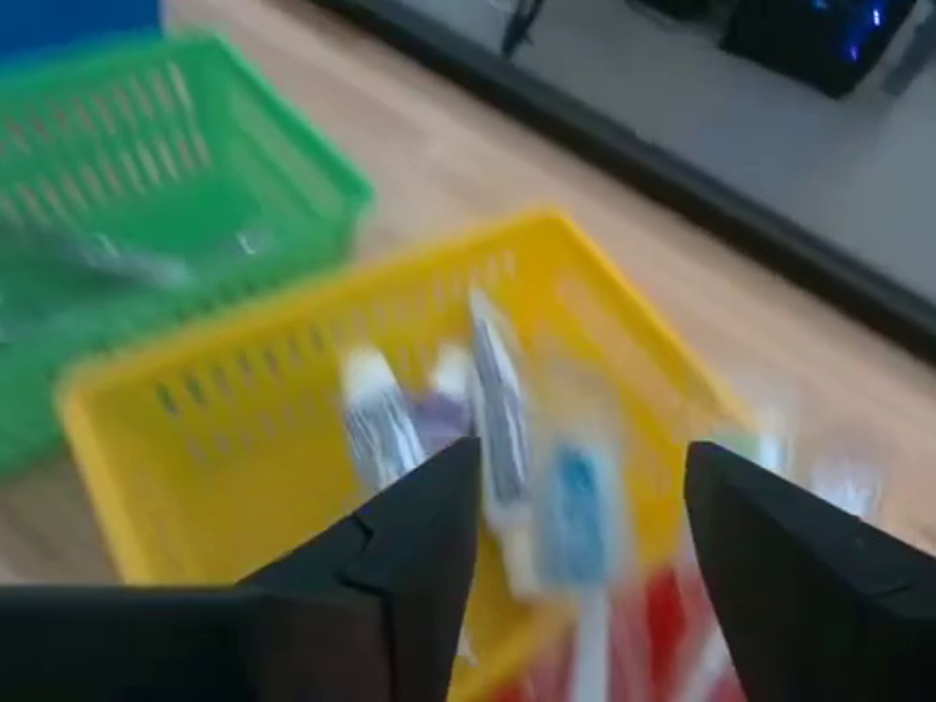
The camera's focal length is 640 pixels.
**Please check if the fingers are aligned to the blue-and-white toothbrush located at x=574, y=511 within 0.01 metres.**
No.

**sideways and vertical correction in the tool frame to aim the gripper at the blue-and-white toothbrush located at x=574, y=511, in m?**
Left 0.003 metres / down 0.023 metres.

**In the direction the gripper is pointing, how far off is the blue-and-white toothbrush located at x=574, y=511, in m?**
Approx. 0.018 metres.

